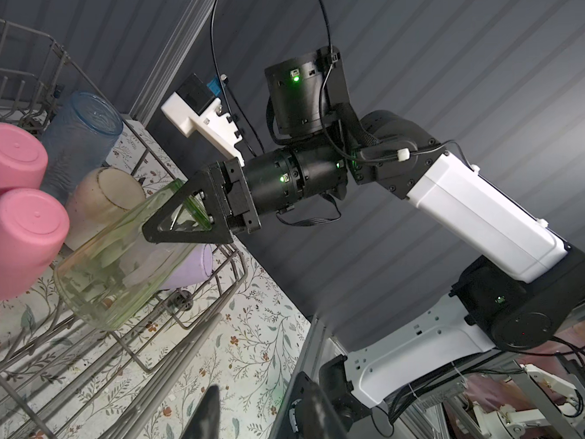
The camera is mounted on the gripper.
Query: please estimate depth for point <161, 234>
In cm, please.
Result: 25.0 cm
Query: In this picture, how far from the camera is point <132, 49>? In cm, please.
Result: 66.2 cm
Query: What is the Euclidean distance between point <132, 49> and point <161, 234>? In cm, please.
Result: 61.9 cm
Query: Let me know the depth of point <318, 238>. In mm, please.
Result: 766 mm
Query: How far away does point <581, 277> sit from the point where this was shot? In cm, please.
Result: 33.7 cm
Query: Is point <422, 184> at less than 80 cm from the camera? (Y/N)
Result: Y
